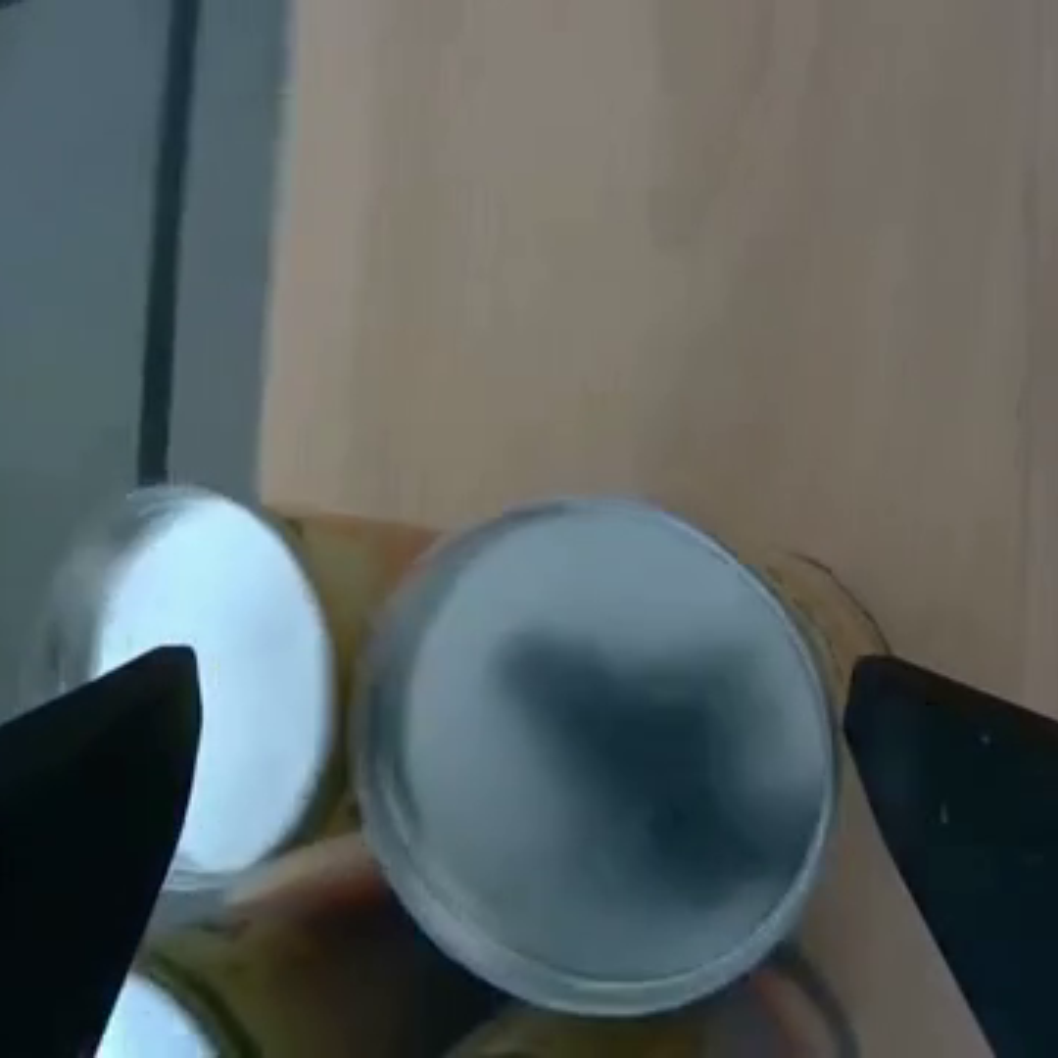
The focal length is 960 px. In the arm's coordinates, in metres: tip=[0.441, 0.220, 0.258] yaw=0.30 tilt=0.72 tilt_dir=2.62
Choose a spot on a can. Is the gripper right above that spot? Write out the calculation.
Can: at (595, 721)
Spot straight below the gripper: (601, 701)
Offset right in the picture ≈ -0.001 m
Offset up in the picture ≈ -0.003 m
Picture right, in the arm's axes = (cos(yaw), sin(yaw)) = (cos(0.30), sin(0.30)) = (0.955, 0.296)
Picture up, in the arm's axes = (-sin(yaw), cos(yaw)) = (-0.296, 0.955)
Move = offset right × picture right + offset up × picture up = -0.001 × (0.955, 0.296) + (-0.003) × (-0.296, 0.955) = (0.000, -0.003) m
New position = tip + move = (0.441, 0.220) + (0.000, -0.003) = (0.441, 0.217) m
Distance to move = √(0.000² + (-0.003)²) = 0.003 m
Lined up (within 0.02 m)? 0.003 < 0.02, so yes
